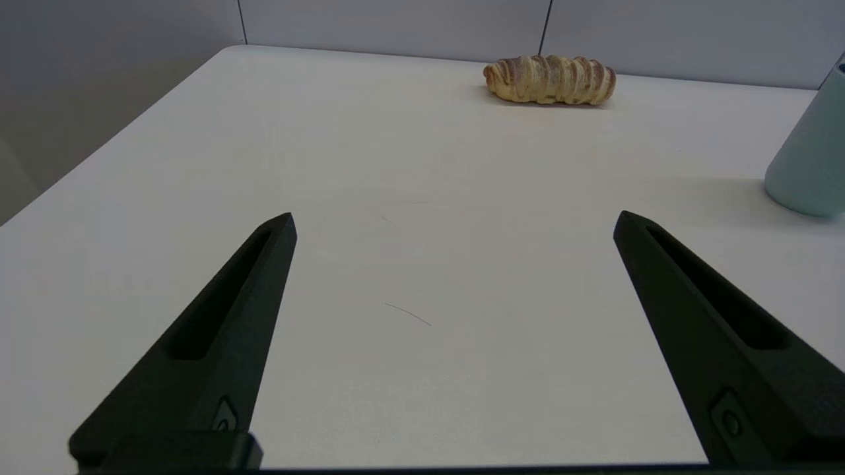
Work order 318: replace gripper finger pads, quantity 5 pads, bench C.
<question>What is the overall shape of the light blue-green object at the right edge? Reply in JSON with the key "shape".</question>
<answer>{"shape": "tapered cylinder"}</answer>
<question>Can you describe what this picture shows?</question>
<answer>Two dark gripper fingers reach over a white tabletop that has a ridged, golden-brown bread-like item near its far edge and part of a pale blue-green object on the right.</answer>
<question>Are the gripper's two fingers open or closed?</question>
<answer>Open, spread apart</answer>
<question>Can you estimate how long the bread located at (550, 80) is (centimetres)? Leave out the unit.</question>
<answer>14.9</answer>
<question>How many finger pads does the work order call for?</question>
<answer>The work order calls for 5 pads.</answer>
